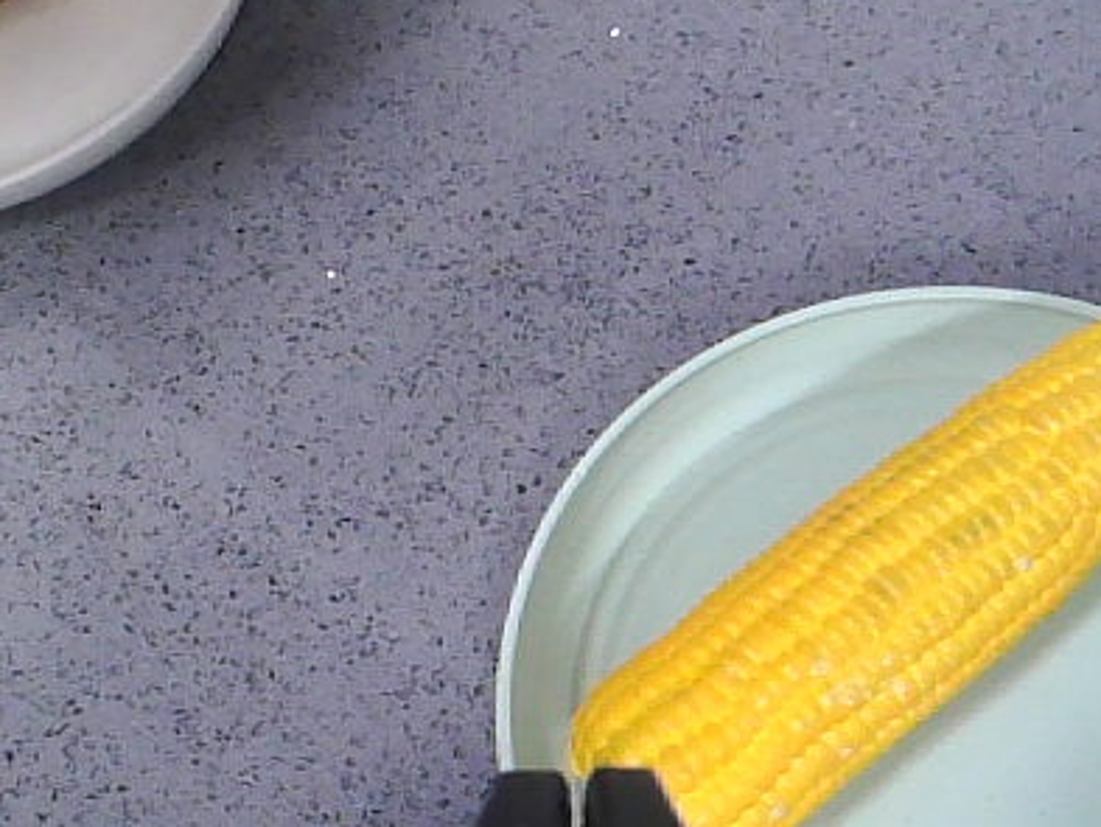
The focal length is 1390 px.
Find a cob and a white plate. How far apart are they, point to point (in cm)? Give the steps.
Cob: pixel (906, 584), depth: about 25.9 cm
White plate: pixel (4, 107), depth: about 39.9 cm
Difference across the image: about 26.0 cm
Depth difference = 39.9 - 25.9 = 14.0 cm
Total distance = sqrt(difference across the image^2 + depth difference^2) = sqrt(26.0^2 + 14.0^2) = 29.5 cm
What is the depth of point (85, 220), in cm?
38.8
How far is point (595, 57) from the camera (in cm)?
39.2
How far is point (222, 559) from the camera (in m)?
0.339
